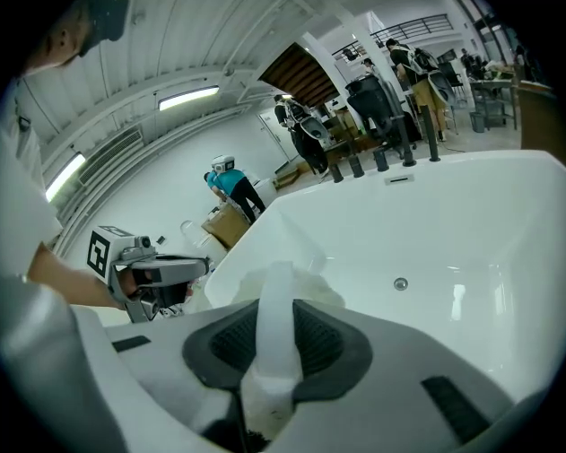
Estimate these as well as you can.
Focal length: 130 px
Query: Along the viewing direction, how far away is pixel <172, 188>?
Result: approx. 227.8 cm
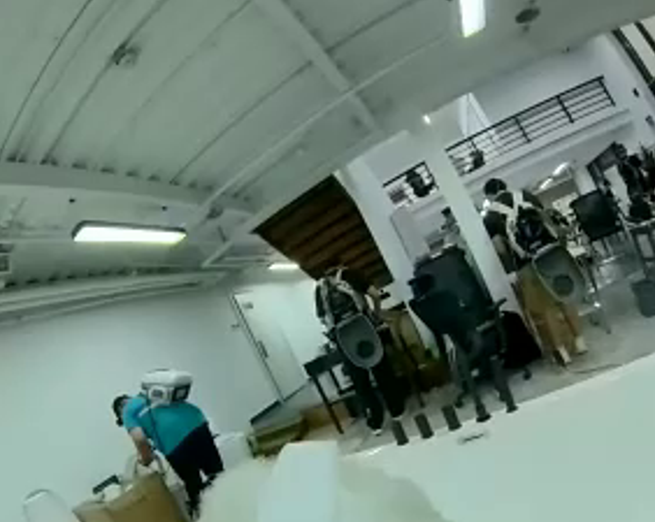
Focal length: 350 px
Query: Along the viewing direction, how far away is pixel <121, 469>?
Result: approx. 253.8 cm
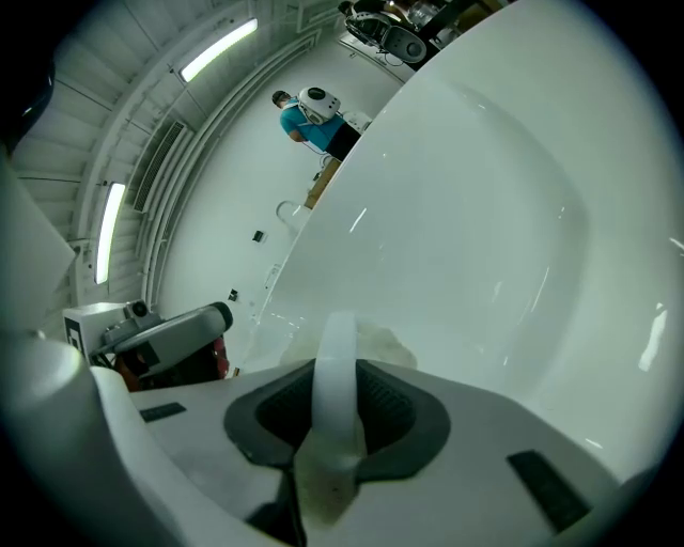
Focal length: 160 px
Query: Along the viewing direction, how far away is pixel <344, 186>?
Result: approx. 23.4 cm
